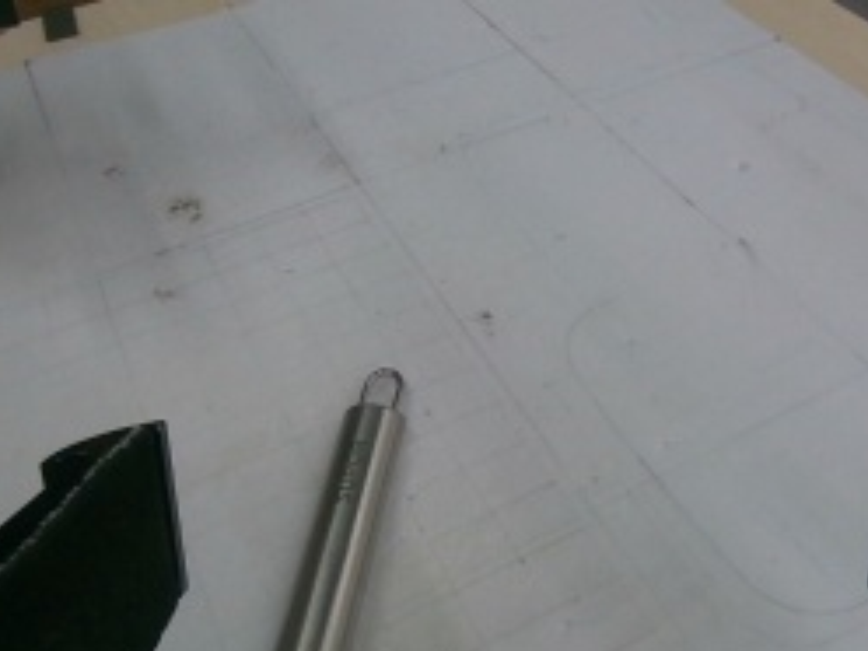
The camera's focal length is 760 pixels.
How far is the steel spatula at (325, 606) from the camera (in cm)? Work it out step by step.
Actual span ≈ 1.7 cm
Endpoints: (295, 599), (350, 612)
Span in pixels = sqrt((350 - 295)^2 + (612 - 599)^2) = 57 px
Depth = focal length * actual span / span in pixels = 760 * 1.7 / 57 = 22.7 cm
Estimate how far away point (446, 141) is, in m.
0.380
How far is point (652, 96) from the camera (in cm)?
39.5
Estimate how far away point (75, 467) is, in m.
0.076
